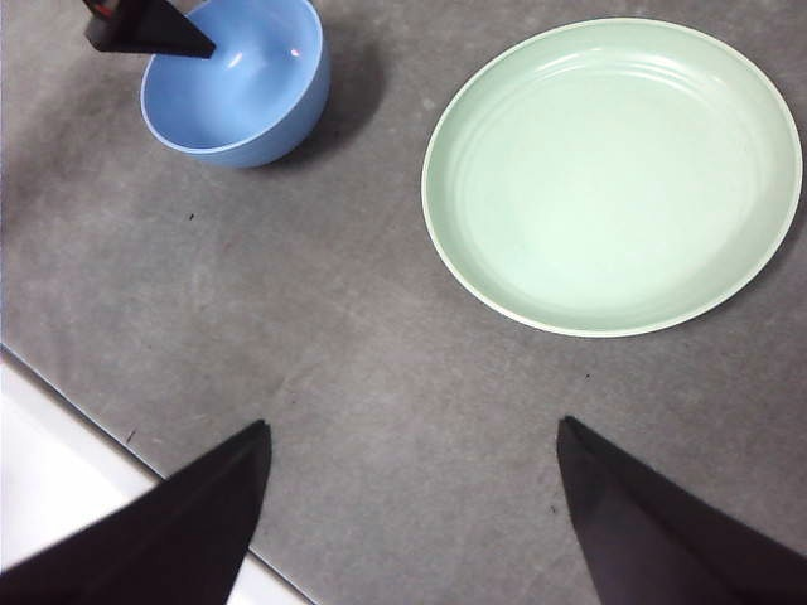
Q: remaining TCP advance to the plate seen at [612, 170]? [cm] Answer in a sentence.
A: In the gripper's forward direction, the gap from the tips to the plate seen at [612, 170] measures 23.9 cm.
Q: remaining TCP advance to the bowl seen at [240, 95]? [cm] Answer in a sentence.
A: In the gripper's forward direction, the gap from the tips to the bowl seen at [240, 95] measures 35.5 cm.
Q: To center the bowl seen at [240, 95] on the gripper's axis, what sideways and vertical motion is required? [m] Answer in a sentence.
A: It's 0.131 m left and 0.061 m up in the gripper's frame.
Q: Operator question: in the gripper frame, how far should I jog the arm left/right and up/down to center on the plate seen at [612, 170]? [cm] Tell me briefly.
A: Move 11.7 cm right and 2.2 cm up.
